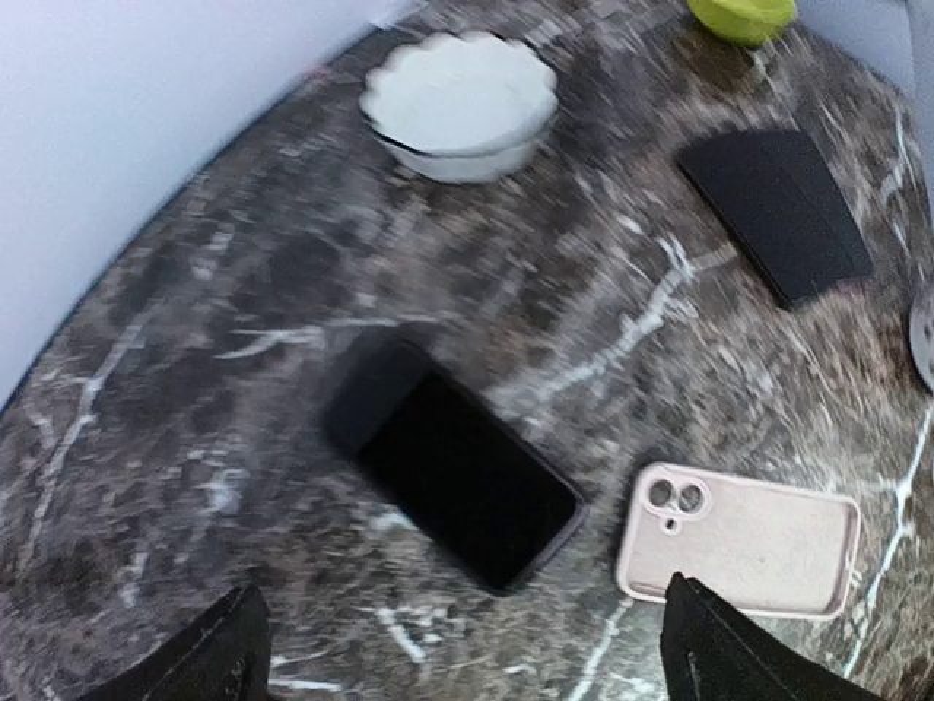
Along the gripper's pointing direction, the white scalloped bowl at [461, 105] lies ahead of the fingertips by 34.4 centimeters.
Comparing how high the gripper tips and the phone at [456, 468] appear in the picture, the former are lower.
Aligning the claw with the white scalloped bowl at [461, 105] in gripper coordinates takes 0.1 centimeters to the right and 11.7 centimeters up.
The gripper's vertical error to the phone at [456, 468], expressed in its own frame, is 8.0 centimeters down.
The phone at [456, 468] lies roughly 17.7 centimeters from the fingertips.
